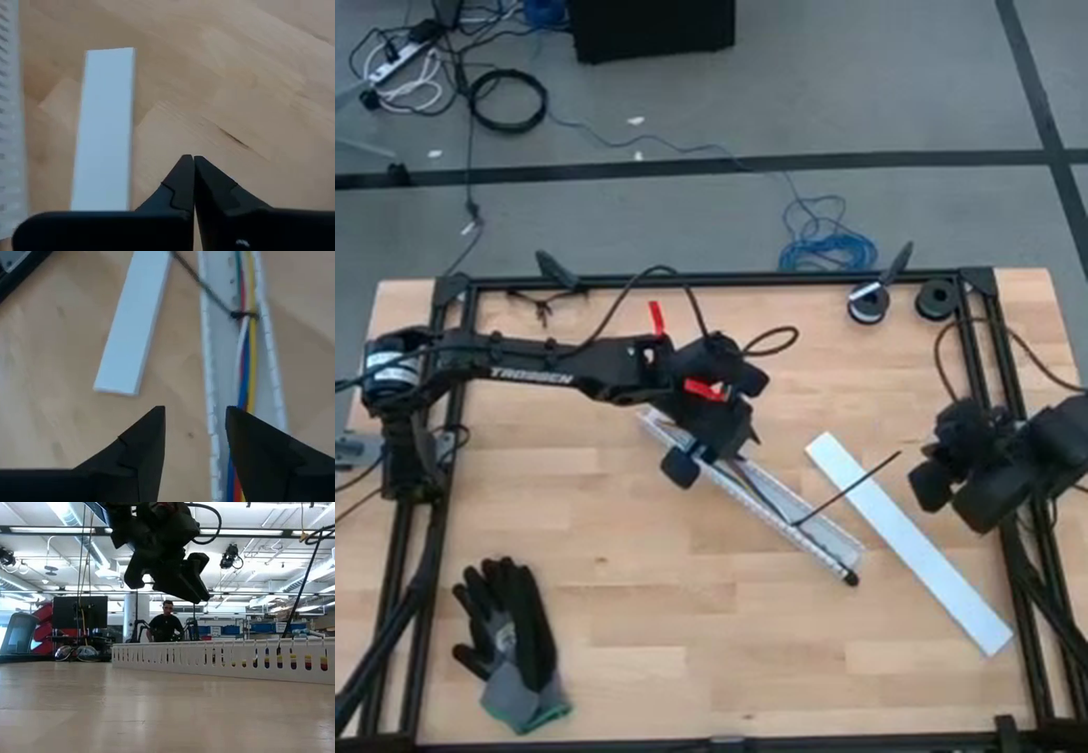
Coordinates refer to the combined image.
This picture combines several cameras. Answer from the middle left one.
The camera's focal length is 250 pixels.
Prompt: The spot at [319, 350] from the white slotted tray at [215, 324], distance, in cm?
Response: Around 9.6 centimeters

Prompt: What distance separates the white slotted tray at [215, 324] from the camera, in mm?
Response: Around 248 millimeters

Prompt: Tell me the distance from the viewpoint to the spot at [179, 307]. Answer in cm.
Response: Around 27.1 centimeters

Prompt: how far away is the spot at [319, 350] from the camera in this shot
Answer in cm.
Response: Around 20.5 centimeters

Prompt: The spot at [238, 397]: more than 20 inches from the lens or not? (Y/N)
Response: N

